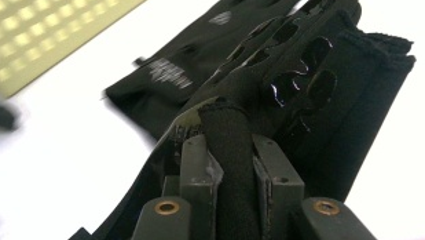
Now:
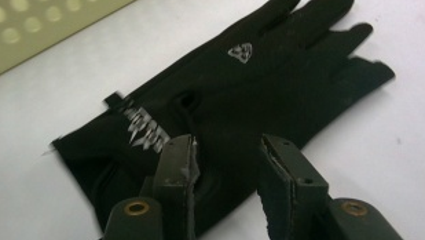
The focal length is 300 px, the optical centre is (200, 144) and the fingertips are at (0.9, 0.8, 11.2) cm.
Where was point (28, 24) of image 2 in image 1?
[72, 25]
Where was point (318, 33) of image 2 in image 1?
out of view
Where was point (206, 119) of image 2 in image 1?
[203, 60]
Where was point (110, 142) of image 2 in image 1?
[144, 81]
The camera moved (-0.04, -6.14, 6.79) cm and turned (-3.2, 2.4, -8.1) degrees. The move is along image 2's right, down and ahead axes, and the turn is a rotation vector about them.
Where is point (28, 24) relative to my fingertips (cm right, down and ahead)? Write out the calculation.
In image 1: (72, 25)
Lens distortion: small
With the camera's turn undone = (72, 25) rotated by (3.2, -2.4, 8.1) degrees = (74, -16)
Disparity in x = 74 - 28 = 46 px
Pixels from centre = 74 - 200 = -126 px
Depth = (focal length × move right - pixels from centre × move ahead) / disparity = (300 × (-0.04) - (-126) × 6.79) / 46 = (-12 - (-855.54)) / 46 = 843.54 / 46 = 18.3 cm
Right of the camera ≈ -10.7 cm
Down from the camera ≈ -7.4 cm
From the fingertips = (right, down, depth) - fingertips = (-10.7, -7.4, 18.3) - (0.9, 0.8, 11.2) = (-11.6, -8.2, 7.1) cm
Between the fingers? no
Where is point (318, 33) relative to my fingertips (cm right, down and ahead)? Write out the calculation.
In image 1: out of view, so can't triangulate
Depth ≈ 19.4 cm
Right of the camera = (x - centre x) × depth / focal length = (318 - 200) × 19.4 / 300 = 7.6 cm
Down from the camera = (y - centre y) × depth / focal length = (33 - 144) × 19.4 / 300 = -7.2 cm
From the fingertips = (right, down, depth) - fingertips = (7.6, -7.2, 19.4) - (0.9, 0.8, 11.2) = (6.7, -8.0, 8.2) cm
Between the fingers? no
